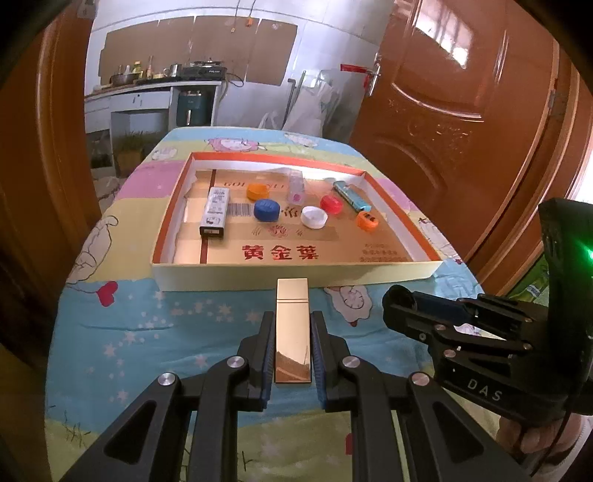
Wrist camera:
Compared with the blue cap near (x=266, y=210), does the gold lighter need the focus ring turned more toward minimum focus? yes
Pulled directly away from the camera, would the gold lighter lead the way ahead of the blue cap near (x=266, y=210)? no
